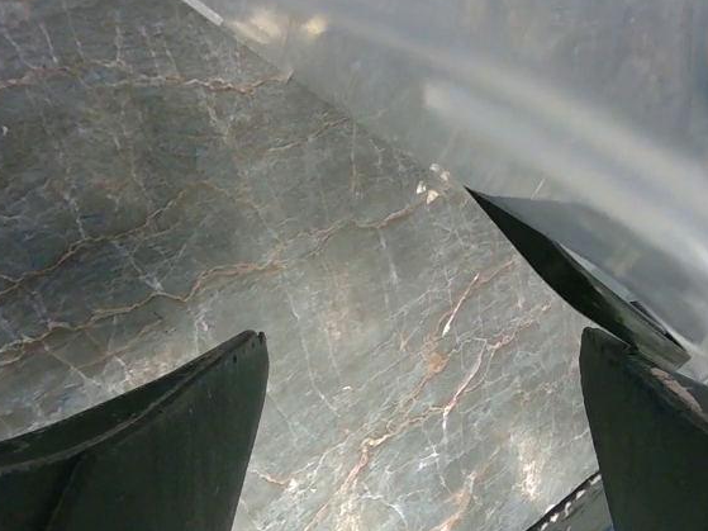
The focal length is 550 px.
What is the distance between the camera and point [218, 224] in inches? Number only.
6.6
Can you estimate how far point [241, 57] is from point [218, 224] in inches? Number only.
1.9
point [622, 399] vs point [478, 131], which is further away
point [478, 131]
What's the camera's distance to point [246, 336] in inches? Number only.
5.5
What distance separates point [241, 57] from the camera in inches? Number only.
6.4
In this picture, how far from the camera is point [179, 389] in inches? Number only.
4.1
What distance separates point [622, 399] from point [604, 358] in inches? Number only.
0.5
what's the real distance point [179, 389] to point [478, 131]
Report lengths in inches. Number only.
6.6
